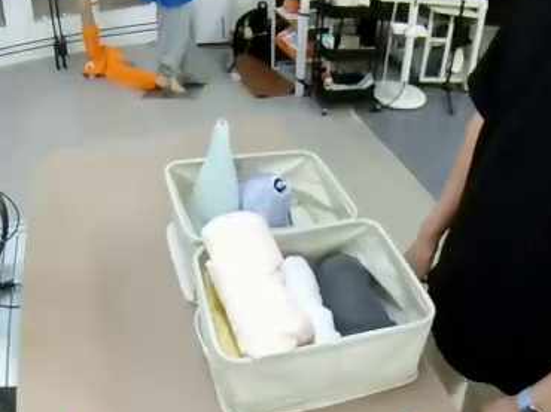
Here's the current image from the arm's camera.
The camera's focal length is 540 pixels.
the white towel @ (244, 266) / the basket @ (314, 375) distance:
158 mm
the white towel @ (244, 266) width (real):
81 mm
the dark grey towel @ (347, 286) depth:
774 mm
